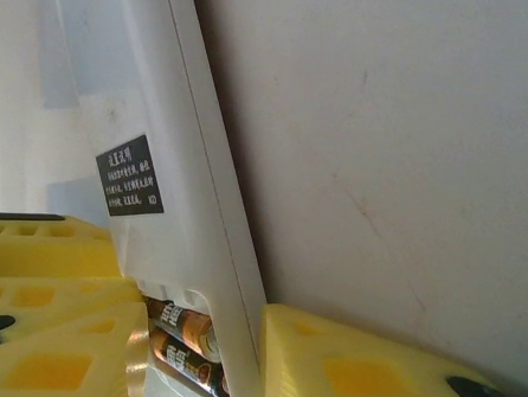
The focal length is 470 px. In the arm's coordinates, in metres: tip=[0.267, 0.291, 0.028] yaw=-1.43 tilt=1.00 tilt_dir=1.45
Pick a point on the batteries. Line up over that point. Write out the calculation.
Batteries: pixel (192, 340)
Spot straight below the gripper: (209, 323)
Offset right in the picture ≈ -0.006 m
Offset up in the picture ≈ -0.006 m
Picture right, in the arm's axes = (cos(yaw), sin(yaw)) = (cos(-1.43), sin(-1.43)) = (0.140, -0.990)
Picture up, in the arm's axes = (-sin(yaw), cos(yaw)) = (0.990, 0.140)
Move = offset right × picture right + offset up × picture up = -0.006 × (0.140, -0.990) + (-0.006) × (0.990, 0.140) = (-0.007, 0.005) m
New position = tip + move = (0.267, 0.291) + (-0.007, 0.005) = (0.260, 0.296) m
Length of the move = √((-0.007)² + 0.005²) = 0.009 m
Lined up before the move (within 0.02 m)? 0.009 < 0.02, so yes
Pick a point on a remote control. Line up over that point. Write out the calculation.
Remote control: pixel (134, 88)
Spot straight below the gripper: (209, 323)
Offset right in the picture ≈ -0.026 m
Offset up in the picture ≈ 0.046 m
Picture right, in the arm's axes = (cos(yaw), sin(yaw)) = (cos(-1.43), sin(-1.43)) = (0.140, -0.990)
Picture up, in the arm's axes = (-sin(yaw), cos(yaw)) = (0.990, 0.140)
Move = offset right × picture right + offset up × picture up = -0.026 × (0.140, -0.990) + 0.046 × (0.990, 0.140) = (0.042, 0.032) m
New position = tip + move = (0.267, 0.291) + (0.042, 0.032) = (0.309, 0.323) m
Length of the move = √(0.042² + 0.032²) = 0.053 m
Lined up before the move (within 0.02 m)? 0.053 ≥ 0.02, so no
